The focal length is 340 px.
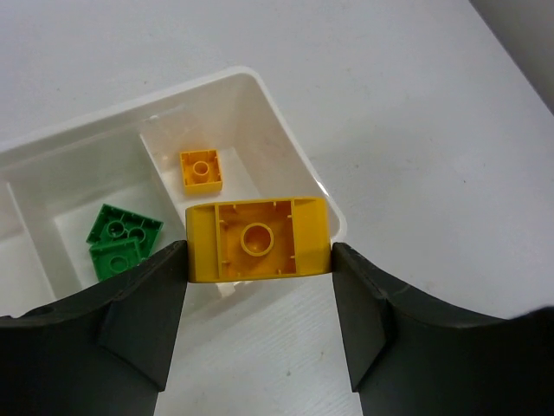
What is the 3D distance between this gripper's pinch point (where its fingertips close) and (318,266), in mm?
27

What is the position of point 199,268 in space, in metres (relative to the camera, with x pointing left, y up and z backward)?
(0.031, -0.022, -0.132)

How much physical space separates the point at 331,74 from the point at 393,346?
0.347m

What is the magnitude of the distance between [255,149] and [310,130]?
9.0 centimetres

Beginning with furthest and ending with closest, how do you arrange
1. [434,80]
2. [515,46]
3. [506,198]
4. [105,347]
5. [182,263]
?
1. [515,46]
2. [434,80]
3. [506,198]
4. [182,263]
5. [105,347]

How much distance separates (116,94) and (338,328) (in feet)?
0.957

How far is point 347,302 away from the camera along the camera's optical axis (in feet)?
0.391

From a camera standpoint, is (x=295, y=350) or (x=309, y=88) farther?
(x=309, y=88)

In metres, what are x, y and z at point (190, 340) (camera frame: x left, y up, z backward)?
(0.070, -0.100, -0.266)

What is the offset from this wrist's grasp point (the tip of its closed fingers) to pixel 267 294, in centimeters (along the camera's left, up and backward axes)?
(0.3, -5.3, -13.9)

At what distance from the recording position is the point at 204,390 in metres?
0.258

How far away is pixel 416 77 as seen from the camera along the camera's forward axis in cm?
39.5

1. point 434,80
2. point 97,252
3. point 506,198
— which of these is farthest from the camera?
point 434,80

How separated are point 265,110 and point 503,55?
0.390 meters

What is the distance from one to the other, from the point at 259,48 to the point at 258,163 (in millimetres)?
153

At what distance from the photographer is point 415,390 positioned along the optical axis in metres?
0.066

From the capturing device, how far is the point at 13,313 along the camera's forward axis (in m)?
0.244

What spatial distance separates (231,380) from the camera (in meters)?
0.264

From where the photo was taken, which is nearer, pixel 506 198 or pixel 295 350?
pixel 295 350

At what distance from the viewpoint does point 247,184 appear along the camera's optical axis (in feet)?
1.015

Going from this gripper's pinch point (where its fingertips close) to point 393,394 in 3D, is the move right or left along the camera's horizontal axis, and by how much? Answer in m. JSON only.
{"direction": "right", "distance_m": 0.032}

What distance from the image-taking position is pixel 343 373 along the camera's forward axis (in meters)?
0.283

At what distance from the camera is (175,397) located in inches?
9.93

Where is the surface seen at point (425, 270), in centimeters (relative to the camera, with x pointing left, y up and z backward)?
(-14.2, -5.6, -32.6)

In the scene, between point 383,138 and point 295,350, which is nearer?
point 295,350

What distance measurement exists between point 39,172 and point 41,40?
0.577ft

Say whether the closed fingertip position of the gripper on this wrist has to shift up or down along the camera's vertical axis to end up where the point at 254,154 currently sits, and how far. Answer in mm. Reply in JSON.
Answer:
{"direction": "up", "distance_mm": 65}
